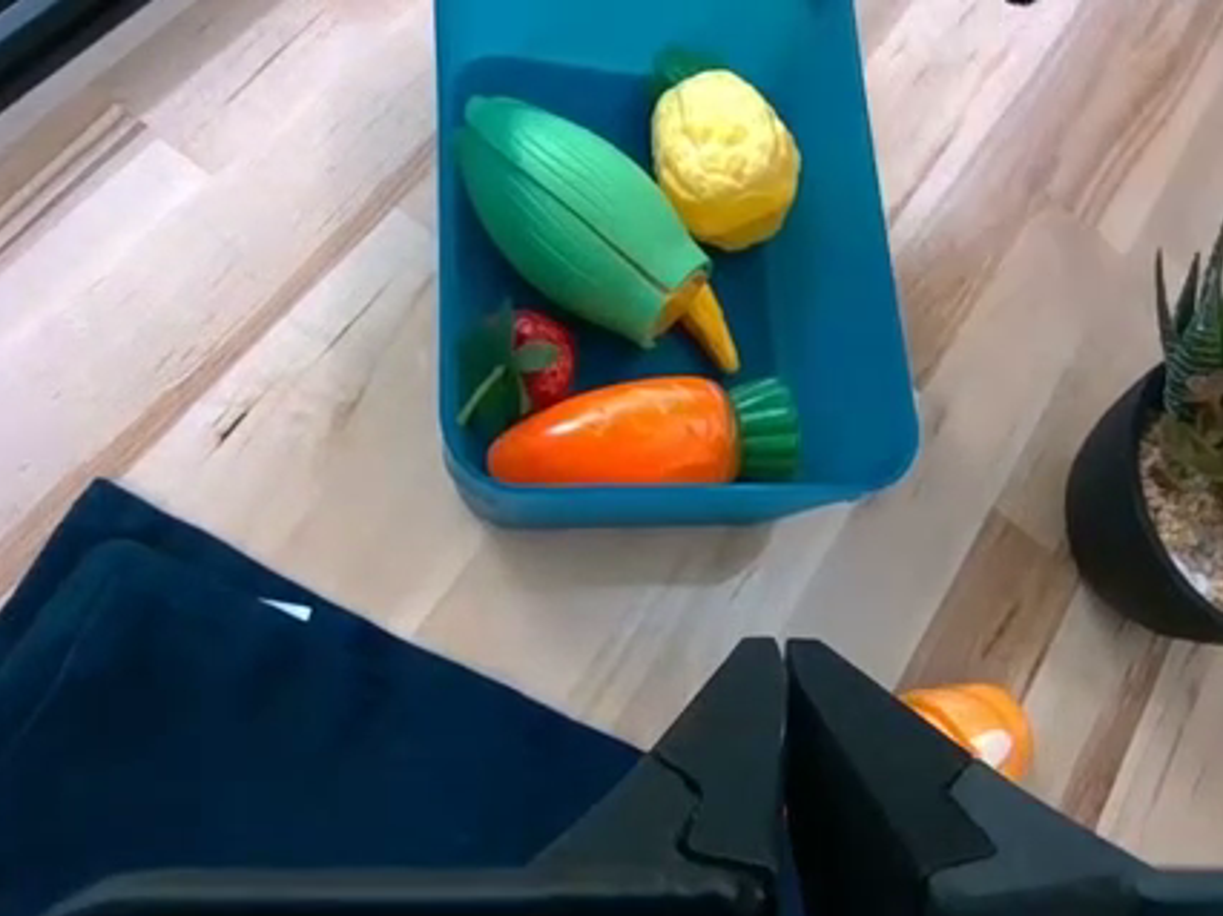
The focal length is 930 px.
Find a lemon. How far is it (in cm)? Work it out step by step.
Pixel: (727, 159)
Endpoints: (678, 86), (773, 234)
Apparent size = sqrt((773 - 678)**2 + (234 - 86)**2) = 176 px
True size ~ 5.4 cm
Distance from the camera = focal length * true size / apparent size = 930 * 5.4 / 176 = 28.5 cm
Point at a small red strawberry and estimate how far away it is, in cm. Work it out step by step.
Pixel: (518, 346)
Endpoints: (514, 418), (518, 312)
Apparent size = sqrt((518 - 514)**2 + (418 - 312)**2) = 106 px
True size ~ 3.0 cm
Distance from the camera = focal length * true size / apparent size = 930 * 3.0 / 106 = 26.3 cm
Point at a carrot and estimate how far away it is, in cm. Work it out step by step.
Pixel: (664, 429)
Endpoints: (506, 430), (796, 430)
Apparent size = 796 - 506 = 290 px
True size ~ 8.4 cm
Distance from the camera = focal length * true size / apparent size = 930 * 8.4 / 290 = 26.9 cm
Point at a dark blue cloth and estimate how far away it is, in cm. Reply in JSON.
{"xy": [173, 730], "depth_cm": 23.2}
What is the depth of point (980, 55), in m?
0.391
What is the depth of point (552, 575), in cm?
28.2
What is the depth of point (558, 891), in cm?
3.5
